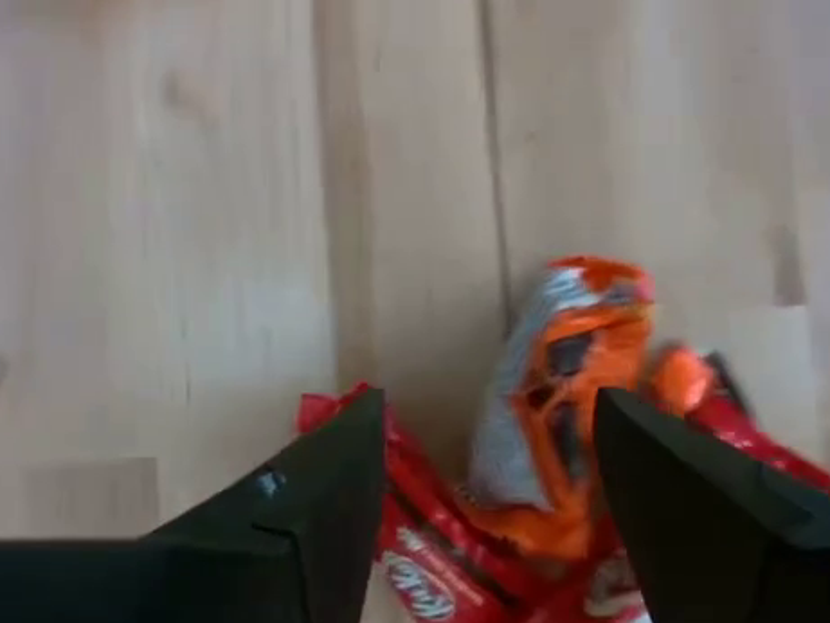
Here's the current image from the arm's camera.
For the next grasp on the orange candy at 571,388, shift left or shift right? right
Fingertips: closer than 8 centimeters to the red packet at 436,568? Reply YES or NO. YES
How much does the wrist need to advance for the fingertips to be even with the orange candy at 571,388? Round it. 2 centimeters
